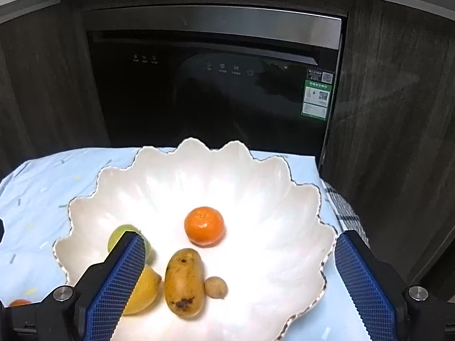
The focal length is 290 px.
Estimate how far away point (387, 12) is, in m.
0.33
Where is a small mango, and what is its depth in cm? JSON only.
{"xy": [184, 283], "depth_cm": 23.4}
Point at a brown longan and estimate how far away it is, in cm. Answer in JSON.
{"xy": [216, 287], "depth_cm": 25.8}
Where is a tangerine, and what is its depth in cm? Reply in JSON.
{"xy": [204, 226], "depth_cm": 30.4}
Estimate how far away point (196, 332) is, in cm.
23.4
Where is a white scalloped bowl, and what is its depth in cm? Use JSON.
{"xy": [273, 208], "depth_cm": 33.8}
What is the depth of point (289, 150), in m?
0.54
